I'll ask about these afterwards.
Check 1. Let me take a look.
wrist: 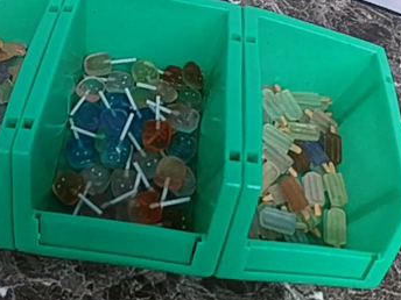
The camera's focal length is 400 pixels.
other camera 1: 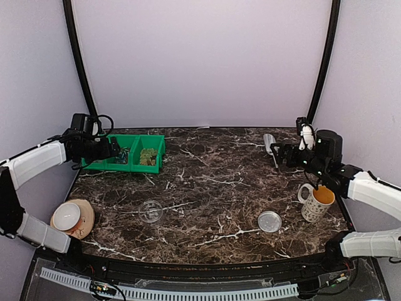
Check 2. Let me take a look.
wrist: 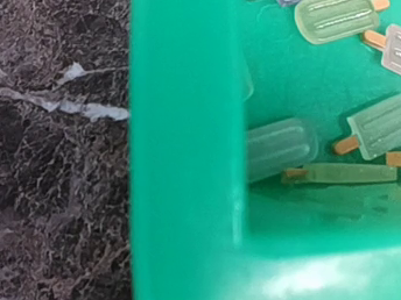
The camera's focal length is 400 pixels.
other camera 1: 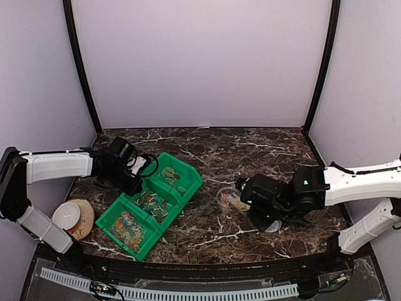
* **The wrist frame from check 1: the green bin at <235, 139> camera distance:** 22.1 cm
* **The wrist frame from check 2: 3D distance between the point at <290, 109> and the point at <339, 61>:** 2.4 cm
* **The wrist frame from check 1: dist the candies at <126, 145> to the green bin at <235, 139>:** 9.0 cm
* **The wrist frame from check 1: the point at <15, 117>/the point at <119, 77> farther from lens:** the point at <119, 77>
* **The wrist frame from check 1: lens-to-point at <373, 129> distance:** 28.0 cm
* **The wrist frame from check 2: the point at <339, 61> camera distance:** 11.9 cm
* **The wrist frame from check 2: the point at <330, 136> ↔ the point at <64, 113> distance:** 9.8 cm
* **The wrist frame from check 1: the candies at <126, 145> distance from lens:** 27.6 cm
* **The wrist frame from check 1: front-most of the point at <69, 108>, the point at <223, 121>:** the point at <223, 121>
